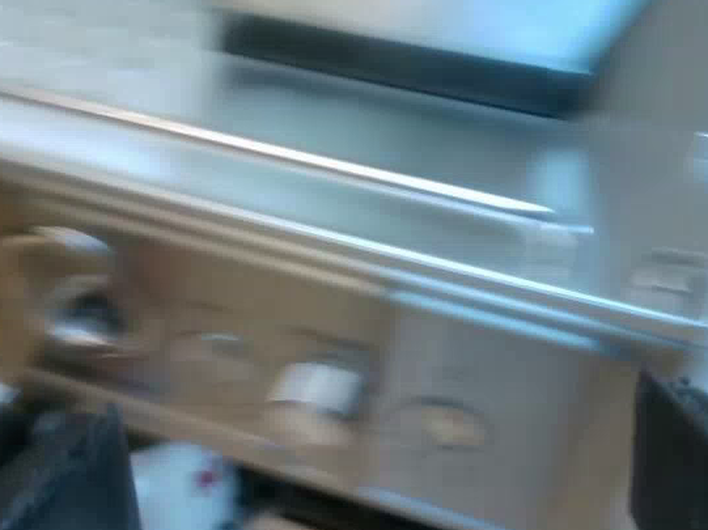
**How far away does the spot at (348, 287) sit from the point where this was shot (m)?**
Approx. 0.180 metres.

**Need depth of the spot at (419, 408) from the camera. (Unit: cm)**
Approx. 19.5 centimetres.

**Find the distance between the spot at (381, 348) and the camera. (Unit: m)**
Approx. 0.187 metres.

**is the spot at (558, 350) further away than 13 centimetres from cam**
Yes.

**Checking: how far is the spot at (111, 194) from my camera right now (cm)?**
Approx. 19.1 centimetres.

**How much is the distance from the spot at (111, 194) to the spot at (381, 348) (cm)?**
Approx. 7.3 centimetres.

